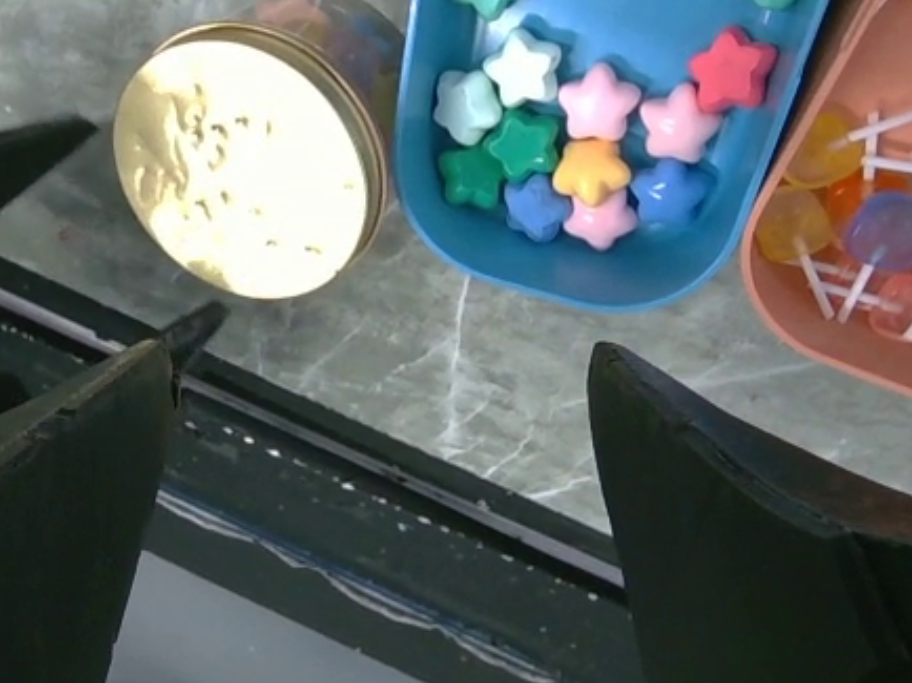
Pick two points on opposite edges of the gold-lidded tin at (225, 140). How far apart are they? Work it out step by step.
Physical span ≈ 8.3 cm
Edges: (113, 134), (388, 149)
Apparent span = √((388 - 113)² + (149 - 134)²) = 275 px
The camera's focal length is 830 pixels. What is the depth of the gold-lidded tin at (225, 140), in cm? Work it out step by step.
Distance from the camera = focal length · physical span / apparent span = 830 · 8.3 / 275 = 25.1 cm
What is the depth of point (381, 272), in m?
0.32
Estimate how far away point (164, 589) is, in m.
0.47
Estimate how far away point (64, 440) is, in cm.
10.2
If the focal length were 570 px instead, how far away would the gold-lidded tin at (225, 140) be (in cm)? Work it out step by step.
Distance from the camera = focal length · physical span / apparent span = 570 · 8.3 / 275 = 17.2 cm
